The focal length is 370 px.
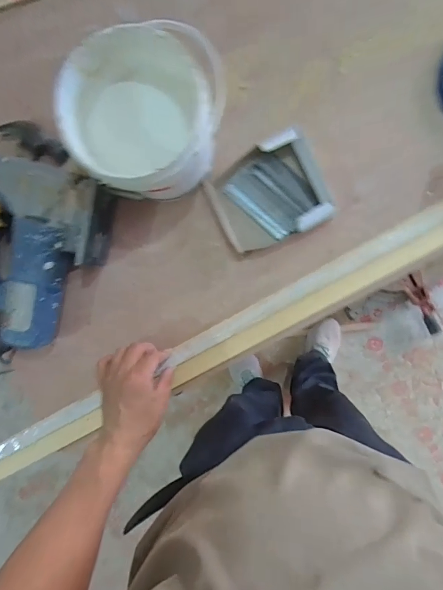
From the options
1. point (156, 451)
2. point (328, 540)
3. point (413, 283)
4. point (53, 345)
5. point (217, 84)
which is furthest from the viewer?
point (156, 451)

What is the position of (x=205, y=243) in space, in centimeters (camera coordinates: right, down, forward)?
(-2.3, -7.4, 53.7)

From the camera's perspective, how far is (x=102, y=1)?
54.4cm

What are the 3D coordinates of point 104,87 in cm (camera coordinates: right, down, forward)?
(-14.1, -25.0, 45.8)

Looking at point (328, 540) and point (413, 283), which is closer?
point (328, 540)

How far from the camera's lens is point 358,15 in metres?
0.498

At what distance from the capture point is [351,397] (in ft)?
4.078

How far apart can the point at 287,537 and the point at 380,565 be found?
6.2 cm

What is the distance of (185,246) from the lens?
54.6 cm

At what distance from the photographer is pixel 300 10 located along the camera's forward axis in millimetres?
512

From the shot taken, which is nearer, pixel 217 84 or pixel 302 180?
pixel 217 84

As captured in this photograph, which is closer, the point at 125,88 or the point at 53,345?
the point at 125,88

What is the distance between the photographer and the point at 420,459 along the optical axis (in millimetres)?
1216

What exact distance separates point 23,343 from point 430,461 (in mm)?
1298

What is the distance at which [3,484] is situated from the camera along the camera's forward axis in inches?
54.59

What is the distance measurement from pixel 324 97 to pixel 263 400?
775mm

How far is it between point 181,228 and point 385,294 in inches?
33.20

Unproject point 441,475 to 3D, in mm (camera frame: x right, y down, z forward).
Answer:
(736, 604, 1206)

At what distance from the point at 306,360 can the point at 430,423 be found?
49.8cm

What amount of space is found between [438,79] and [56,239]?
543 millimetres

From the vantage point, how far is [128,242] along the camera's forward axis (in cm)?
55.1

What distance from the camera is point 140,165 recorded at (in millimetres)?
513

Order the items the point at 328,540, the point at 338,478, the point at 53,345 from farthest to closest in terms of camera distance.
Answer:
the point at 53,345, the point at 338,478, the point at 328,540
